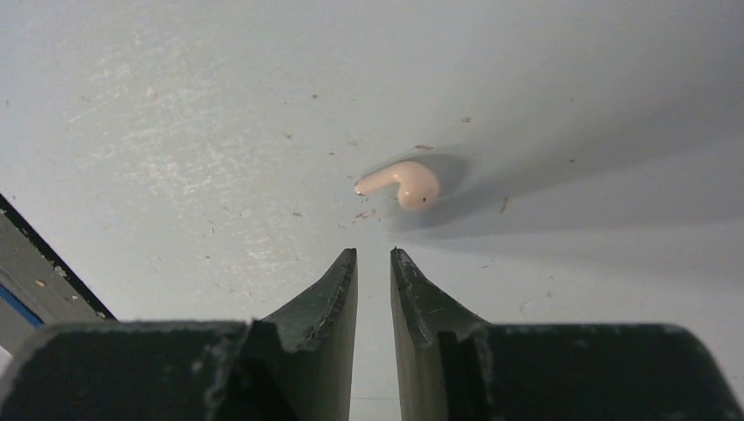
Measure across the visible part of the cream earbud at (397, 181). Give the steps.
Physical size ≈ 2.6 cm
Edge pixels: (372, 174), (437, 193)
Size in pixels = √((437 − 372)² + (193 − 174)²) = 68 px
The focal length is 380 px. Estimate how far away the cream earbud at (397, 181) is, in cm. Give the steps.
Distance from the camera = focal length × physical size ÷ size in pixels = 380 × 2.6 ÷ 68 = 14.5 cm
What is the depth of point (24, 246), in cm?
21.2
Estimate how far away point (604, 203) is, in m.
0.13
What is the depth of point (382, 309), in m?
0.18
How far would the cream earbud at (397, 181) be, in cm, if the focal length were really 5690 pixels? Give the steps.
Distance from the camera = focal length × physical size ÷ size in pixels = 5690 × 2.6 ÷ 68 = 217.6 cm
